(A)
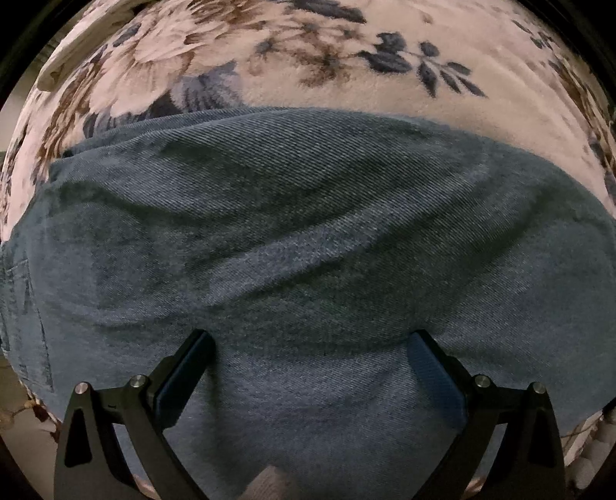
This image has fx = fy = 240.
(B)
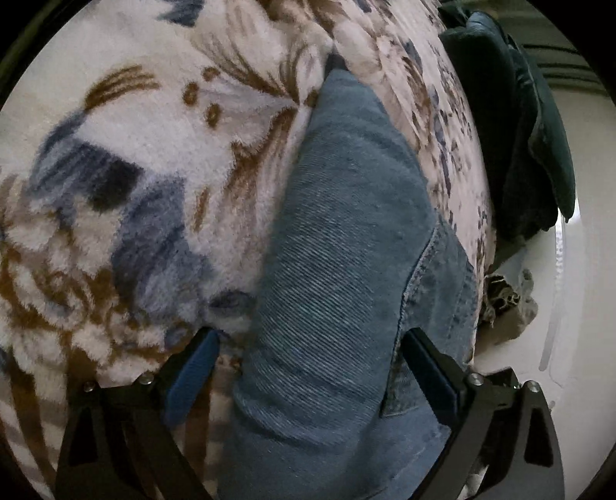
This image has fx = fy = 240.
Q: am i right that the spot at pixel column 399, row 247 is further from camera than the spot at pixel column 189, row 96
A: Yes.
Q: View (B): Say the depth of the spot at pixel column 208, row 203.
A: 3.2in.
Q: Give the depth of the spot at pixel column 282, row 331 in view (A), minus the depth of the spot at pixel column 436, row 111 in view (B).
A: -5.0in.
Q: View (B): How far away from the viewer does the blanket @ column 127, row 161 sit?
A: 2.3in.
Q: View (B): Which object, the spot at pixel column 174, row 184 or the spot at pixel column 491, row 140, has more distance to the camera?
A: The spot at pixel column 491, row 140.
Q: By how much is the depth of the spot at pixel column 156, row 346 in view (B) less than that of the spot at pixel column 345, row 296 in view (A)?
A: 1.1in.
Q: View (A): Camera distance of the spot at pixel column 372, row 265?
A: 3.8in.
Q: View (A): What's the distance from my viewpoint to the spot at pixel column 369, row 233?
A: 3.6in.
